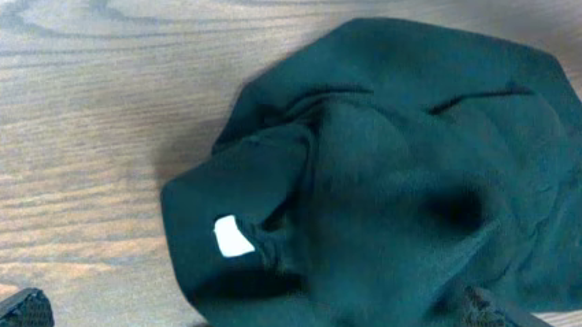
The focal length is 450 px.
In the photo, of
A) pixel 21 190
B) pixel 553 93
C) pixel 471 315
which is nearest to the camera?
pixel 471 315

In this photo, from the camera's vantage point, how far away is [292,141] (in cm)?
31.5

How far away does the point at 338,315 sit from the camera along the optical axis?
0.953 ft

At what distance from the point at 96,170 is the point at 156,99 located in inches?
3.23

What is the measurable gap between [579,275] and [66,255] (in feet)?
1.357

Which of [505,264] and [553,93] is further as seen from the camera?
[553,93]

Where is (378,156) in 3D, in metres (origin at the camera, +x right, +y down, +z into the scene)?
(0.060, -0.005, 0.317)

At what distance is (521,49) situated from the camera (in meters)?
0.455

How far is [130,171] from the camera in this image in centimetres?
36.1

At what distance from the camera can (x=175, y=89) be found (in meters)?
0.393

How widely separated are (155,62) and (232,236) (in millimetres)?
185

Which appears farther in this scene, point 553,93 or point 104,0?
point 553,93

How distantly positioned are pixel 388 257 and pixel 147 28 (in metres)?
0.299

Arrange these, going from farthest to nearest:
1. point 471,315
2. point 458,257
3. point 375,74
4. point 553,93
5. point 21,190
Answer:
1. point 553,93
2. point 375,74
3. point 21,190
4. point 458,257
5. point 471,315

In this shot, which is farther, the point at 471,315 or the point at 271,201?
the point at 271,201

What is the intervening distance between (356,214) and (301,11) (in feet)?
0.772

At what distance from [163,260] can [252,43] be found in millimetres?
217

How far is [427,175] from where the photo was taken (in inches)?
12.96

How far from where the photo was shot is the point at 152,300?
0.331 meters

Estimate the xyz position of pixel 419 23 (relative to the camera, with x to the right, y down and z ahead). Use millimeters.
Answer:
(124, -136, 444)

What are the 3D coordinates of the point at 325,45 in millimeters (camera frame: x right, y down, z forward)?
(30, -107, 408)

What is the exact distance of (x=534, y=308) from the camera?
1.204 feet

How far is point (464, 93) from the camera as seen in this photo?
425 millimetres
